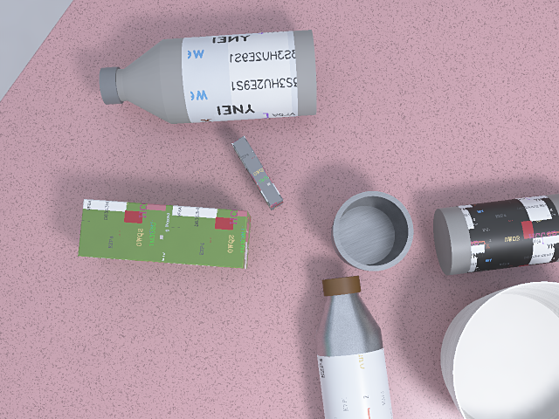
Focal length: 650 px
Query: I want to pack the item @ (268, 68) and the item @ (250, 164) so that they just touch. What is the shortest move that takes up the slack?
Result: approximately 1.4 centimeters
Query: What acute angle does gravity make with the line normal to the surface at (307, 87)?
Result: approximately 36 deg
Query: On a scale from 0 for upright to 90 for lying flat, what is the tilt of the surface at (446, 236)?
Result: approximately 2 deg
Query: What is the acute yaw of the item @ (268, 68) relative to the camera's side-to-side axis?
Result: approximately 4 deg
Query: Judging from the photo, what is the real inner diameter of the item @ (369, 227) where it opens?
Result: approximately 5.3 centimeters
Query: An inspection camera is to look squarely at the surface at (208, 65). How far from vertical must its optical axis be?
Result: approximately 1 deg
